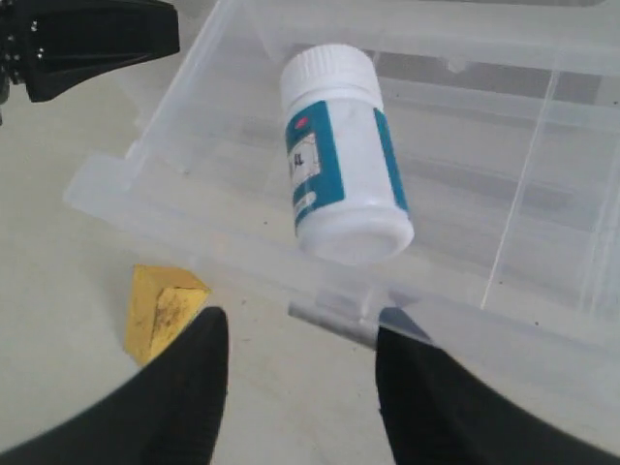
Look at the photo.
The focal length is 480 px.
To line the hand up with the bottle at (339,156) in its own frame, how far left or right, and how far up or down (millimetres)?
8 mm to the right; 46 mm up.
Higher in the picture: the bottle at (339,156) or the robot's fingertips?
The bottle at (339,156).
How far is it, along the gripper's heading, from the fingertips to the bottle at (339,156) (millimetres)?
About 6 mm.
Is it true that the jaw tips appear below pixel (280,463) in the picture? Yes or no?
No.
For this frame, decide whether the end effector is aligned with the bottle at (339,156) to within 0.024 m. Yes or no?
No.
